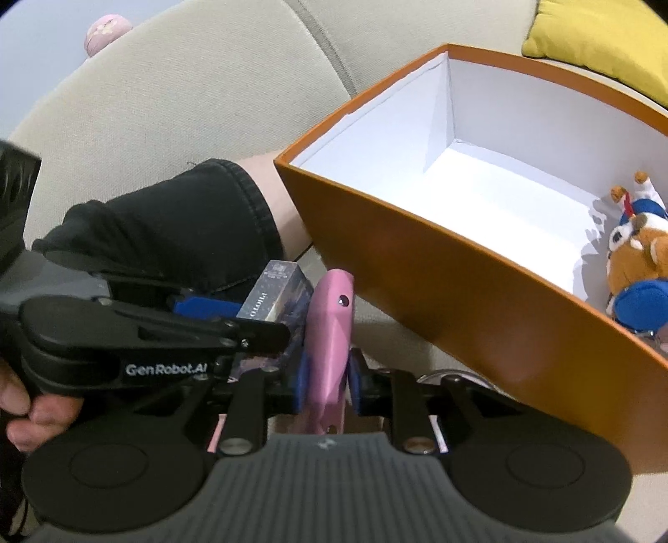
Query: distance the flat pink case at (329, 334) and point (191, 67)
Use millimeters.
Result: Approx. 300 millimeters.
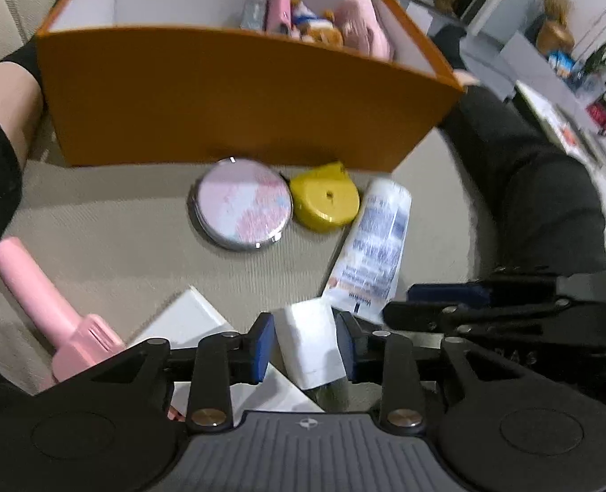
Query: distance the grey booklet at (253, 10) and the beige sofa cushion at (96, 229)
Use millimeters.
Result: Approx. 248 millimeters.
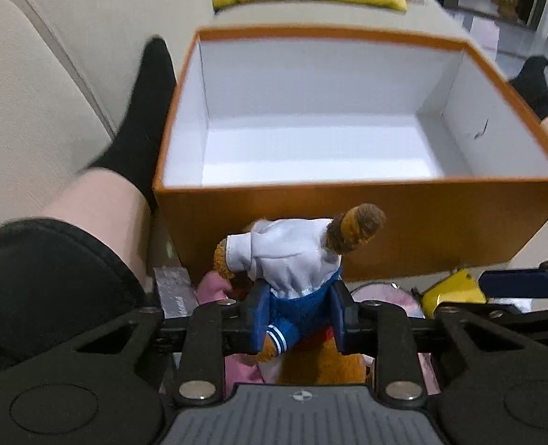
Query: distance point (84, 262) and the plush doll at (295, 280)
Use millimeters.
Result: Approx. 144 millimeters.
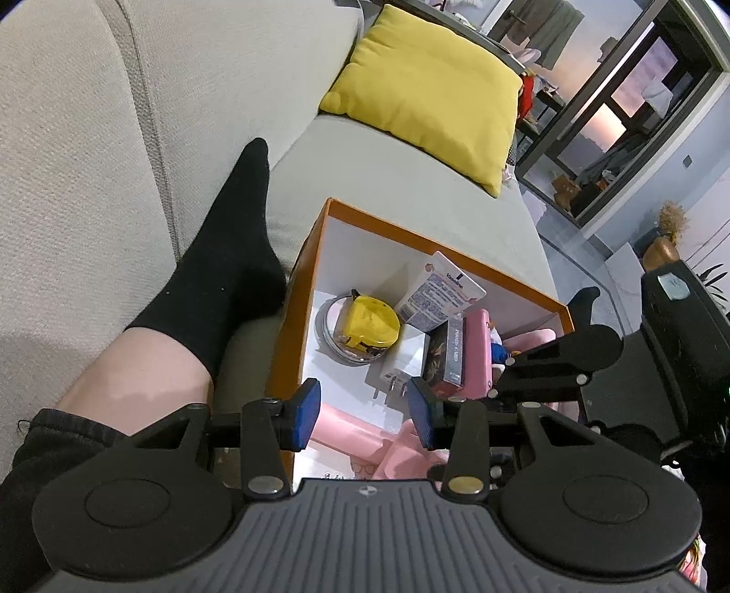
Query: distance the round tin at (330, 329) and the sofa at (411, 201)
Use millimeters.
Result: Approx. 315 millimeters.
